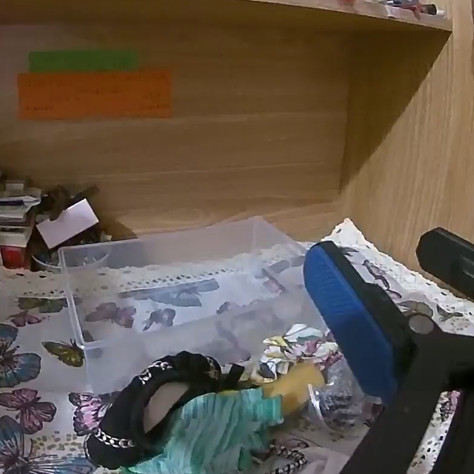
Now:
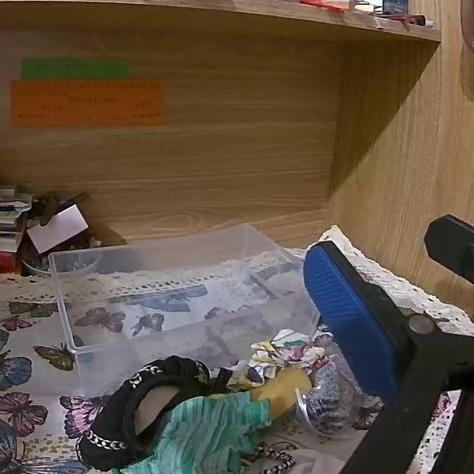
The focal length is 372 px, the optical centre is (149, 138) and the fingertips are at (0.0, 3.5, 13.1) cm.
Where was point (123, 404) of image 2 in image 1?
[131, 402]
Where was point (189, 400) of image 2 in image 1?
[199, 396]
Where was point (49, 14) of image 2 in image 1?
[56, 4]
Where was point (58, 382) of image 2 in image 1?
[67, 378]
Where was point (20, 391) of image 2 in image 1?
[29, 388]
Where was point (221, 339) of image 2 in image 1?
[232, 333]
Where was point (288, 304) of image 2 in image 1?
[300, 298]
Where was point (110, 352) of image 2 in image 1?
[119, 348]
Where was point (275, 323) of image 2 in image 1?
[286, 318]
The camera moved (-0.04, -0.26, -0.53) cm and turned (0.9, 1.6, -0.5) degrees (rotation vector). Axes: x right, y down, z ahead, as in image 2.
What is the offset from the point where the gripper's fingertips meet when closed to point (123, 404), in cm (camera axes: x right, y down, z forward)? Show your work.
In image 1: (131, 402)
Lens distortion: too large to triangulate
Estimated depth: about 17.8 cm
Right of the camera: about -1.6 cm
Down from the camera: about 15.8 cm
Offset = (right, down, depth) - fingertips = (-1.6, 15.8, 17.8) - (0.0, 3.5, 13.1) = (-1.6, 12.3, 4.7) cm
If I closed now, would that point be between the fingertips? no
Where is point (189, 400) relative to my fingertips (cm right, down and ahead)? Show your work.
In image 1: (199, 396)
Lens distortion: too large to triangulate
Estimated depth: about 20.9 cm
Right of the camera: about 2.7 cm
Down from the camera: about 18.1 cm
Offset = (right, down, depth) - fingertips = (2.7, 18.1, 20.9) - (0.0, 3.5, 13.1) = (2.7, 14.6, 7.8) cm
If I closed now, would that point be between the fingertips? no
